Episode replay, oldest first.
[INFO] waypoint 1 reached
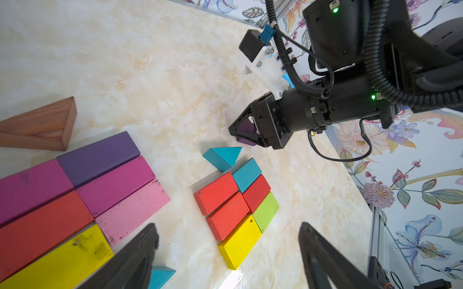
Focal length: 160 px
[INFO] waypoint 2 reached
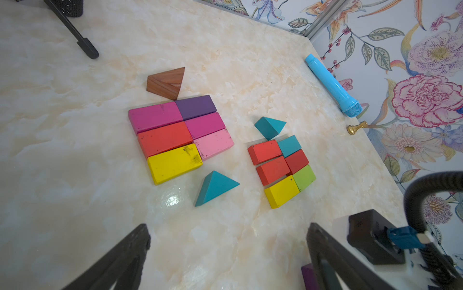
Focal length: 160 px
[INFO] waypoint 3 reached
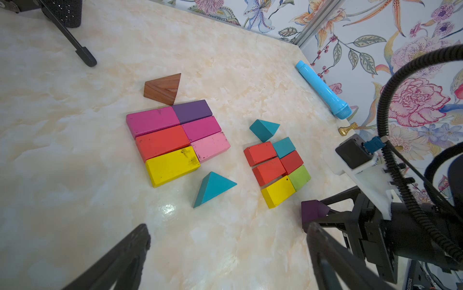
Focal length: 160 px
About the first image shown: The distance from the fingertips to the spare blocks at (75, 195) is 13.8 cm.
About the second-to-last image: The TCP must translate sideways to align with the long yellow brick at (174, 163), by 6.6 cm to the left.
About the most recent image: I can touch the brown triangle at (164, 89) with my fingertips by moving 9.0 cm to the left, 4.6 cm up and 17.1 cm forward.
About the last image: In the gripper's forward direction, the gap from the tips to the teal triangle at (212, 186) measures 9.1 cm.
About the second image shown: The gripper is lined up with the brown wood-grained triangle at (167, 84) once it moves 8.4 cm to the left and 5.3 cm up.
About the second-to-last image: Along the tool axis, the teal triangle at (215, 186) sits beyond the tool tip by 8.8 cm.
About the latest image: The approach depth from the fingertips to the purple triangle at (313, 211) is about 11.8 cm.
